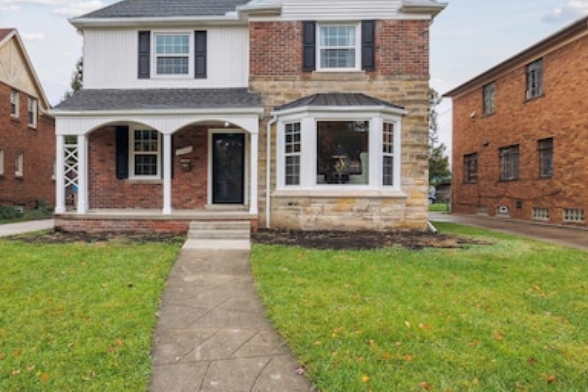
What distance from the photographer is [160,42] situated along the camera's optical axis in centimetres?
1434

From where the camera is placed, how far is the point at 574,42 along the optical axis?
57.4 ft

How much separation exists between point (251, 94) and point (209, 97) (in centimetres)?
118

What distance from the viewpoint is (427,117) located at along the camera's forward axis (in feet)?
46.4

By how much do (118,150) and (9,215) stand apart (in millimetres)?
8111

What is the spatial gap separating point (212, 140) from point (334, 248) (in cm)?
612

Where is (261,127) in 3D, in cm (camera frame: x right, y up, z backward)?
(-96, 185, -1349)

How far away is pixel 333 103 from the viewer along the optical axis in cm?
1263

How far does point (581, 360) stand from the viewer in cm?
427

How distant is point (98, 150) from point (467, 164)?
721 inches

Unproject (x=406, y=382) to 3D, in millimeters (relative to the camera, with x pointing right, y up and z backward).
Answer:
(825, -1391, -3641)

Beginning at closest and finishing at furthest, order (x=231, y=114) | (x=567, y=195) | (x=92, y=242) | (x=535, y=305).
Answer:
(x=535, y=305)
(x=92, y=242)
(x=231, y=114)
(x=567, y=195)

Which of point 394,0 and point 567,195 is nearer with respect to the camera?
point 394,0

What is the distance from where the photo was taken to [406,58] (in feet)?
45.9

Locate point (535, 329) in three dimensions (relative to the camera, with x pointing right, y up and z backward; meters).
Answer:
(2.35, -1.34, -5.02)

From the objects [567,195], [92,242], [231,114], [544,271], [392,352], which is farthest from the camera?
[567,195]

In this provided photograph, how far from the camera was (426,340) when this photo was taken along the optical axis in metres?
4.51

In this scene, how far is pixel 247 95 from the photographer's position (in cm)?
1345

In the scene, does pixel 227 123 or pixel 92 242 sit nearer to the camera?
pixel 92 242

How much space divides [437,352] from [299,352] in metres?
1.17

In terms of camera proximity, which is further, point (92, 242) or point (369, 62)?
point (369, 62)

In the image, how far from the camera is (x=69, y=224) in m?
11.8

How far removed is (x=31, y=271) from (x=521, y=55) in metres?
19.4
